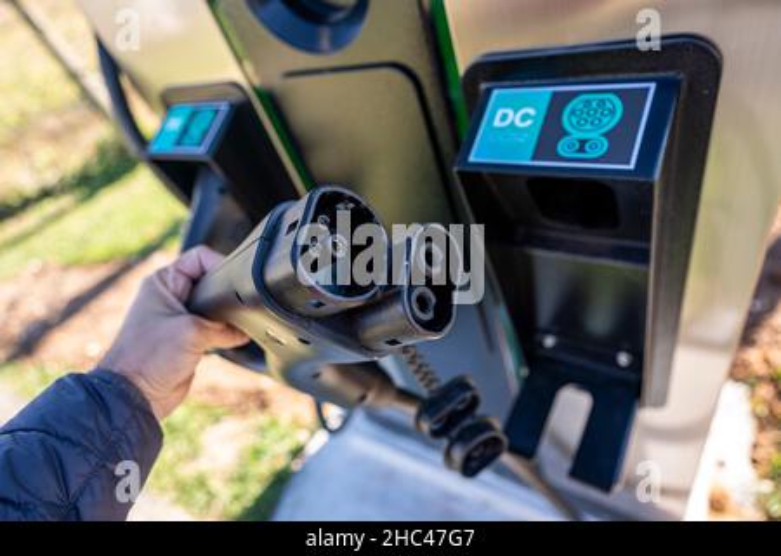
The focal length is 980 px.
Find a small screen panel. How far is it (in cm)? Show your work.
Location: (564, 125)
Edges: (476, 134), (646, 119)
Apparent size = sqrt((646 - 476)^2 + (134 - 119)^2) = 171 px
True size ≈ 11.0 cm
Depth = focal length * true size / apparent size = 980 * 11.0 / 171 = 63.0 cm
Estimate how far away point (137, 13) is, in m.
0.88
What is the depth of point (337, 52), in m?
0.75
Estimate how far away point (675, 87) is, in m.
0.61
